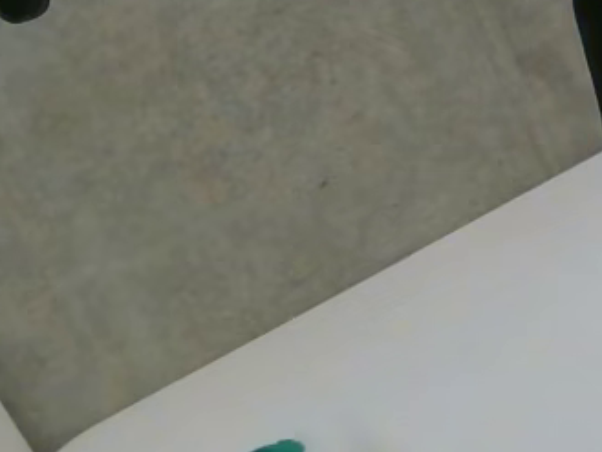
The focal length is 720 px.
What's the depth to the surface at column 493, row 174?
a) 69.6 centimetres
b) 41.3 centimetres
a
What is the distance between the camera and the surface at column 110, row 77?
a) 39.5 centimetres
b) 103.0 centimetres
c) 63.8 centimetres
c
Next, the distance between the surface at column 434, row 6 and the surface at column 110, row 77.
a) 30.5 centimetres
b) 14.4 centimetres
a
